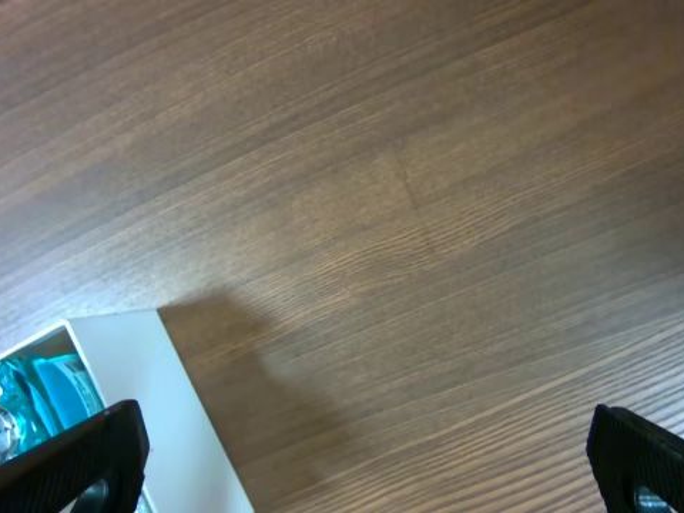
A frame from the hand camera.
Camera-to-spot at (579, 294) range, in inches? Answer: 13.5 inches
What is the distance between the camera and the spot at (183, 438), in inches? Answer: 13.6 inches
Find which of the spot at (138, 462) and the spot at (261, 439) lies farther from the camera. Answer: the spot at (261, 439)
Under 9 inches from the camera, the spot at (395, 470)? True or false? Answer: false
